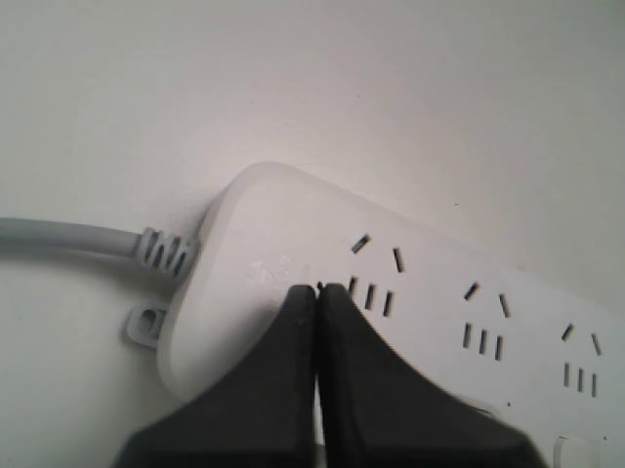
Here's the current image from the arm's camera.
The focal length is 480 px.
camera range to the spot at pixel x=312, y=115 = 19.1 cm.
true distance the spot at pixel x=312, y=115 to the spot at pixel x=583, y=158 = 15.1 cm.
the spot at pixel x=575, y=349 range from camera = 17.0 cm.
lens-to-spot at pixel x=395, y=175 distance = 19.8 cm.
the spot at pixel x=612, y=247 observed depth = 23.9 cm.
